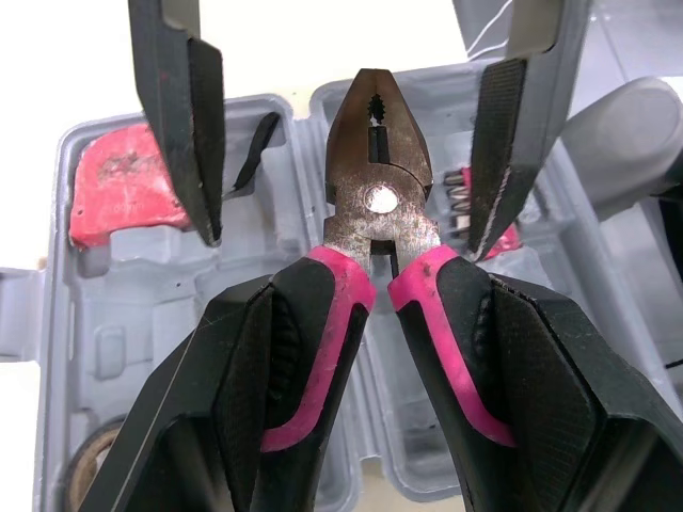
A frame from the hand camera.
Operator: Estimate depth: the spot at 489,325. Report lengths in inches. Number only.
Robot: 3.0
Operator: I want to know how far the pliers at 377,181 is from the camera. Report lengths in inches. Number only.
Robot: 3.9
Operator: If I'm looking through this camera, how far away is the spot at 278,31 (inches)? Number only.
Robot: 10.3
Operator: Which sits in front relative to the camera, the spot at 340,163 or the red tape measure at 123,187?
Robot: spot at 340,163
